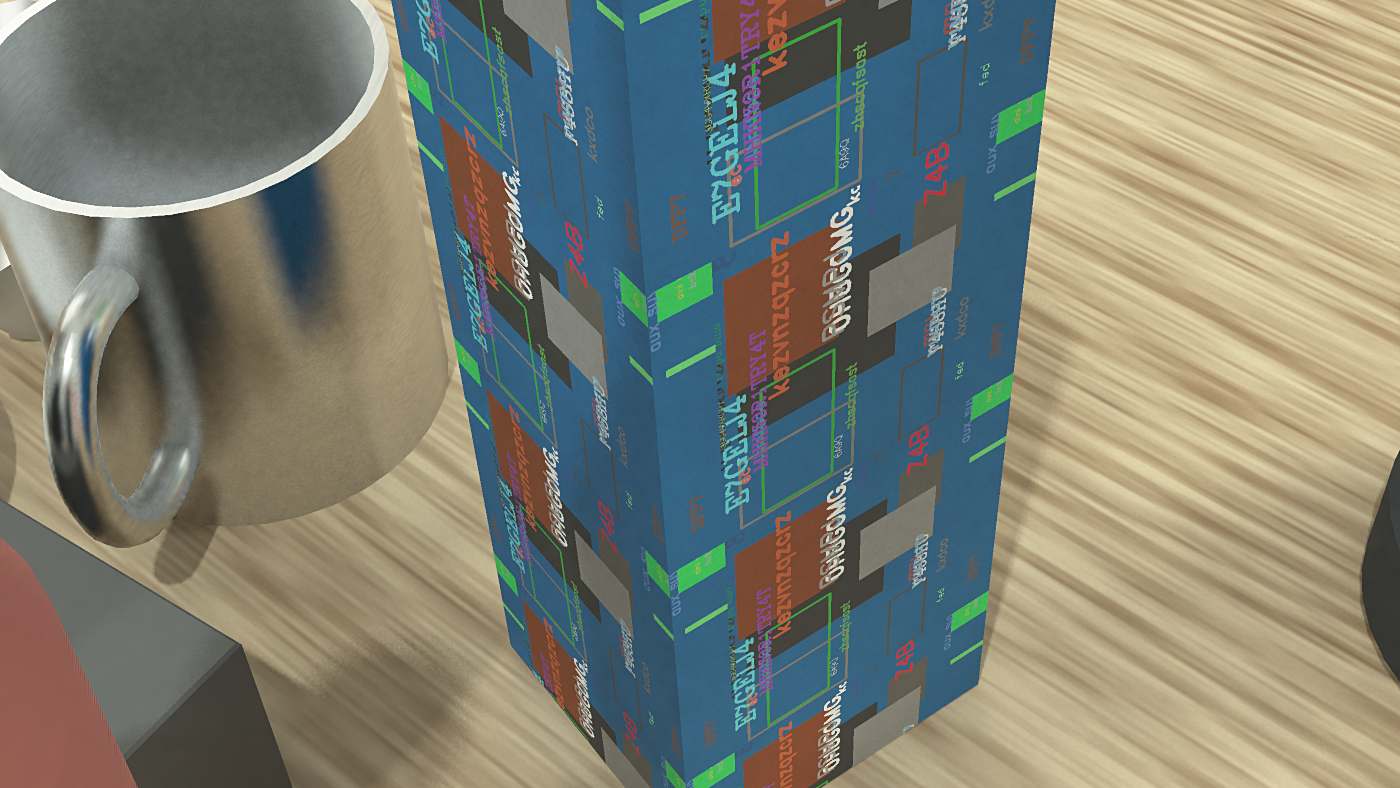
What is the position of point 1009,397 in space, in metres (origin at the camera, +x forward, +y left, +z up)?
(0.344, -0.054, -0.001)

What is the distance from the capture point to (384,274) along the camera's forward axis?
0.42 m

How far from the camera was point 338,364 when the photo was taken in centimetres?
42.3

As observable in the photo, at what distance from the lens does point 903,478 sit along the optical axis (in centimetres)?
33.9

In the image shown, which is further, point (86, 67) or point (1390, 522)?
point (86, 67)

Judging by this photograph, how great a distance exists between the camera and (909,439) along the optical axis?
332 mm

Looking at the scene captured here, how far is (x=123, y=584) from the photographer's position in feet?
1.20

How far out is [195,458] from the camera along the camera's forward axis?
429 millimetres

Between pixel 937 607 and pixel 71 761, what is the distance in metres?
0.22

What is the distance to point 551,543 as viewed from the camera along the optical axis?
14.13 inches

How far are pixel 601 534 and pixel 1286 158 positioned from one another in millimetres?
268

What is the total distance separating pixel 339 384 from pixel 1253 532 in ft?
0.67

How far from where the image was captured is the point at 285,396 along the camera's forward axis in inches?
16.55

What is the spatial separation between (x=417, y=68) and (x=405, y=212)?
12.7 centimetres

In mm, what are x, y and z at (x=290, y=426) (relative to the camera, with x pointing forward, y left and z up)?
(427, 89, -7)

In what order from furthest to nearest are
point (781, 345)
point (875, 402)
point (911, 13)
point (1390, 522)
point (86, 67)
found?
1. point (86, 67)
2. point (1390, 522)
3. point (875, 402)
4. point (781, 345)
5. point (911, 13)

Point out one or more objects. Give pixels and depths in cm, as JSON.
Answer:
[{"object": "mug", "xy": [228, 294], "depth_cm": 39.5}]

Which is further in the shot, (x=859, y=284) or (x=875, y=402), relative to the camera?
(x=875, y=402)
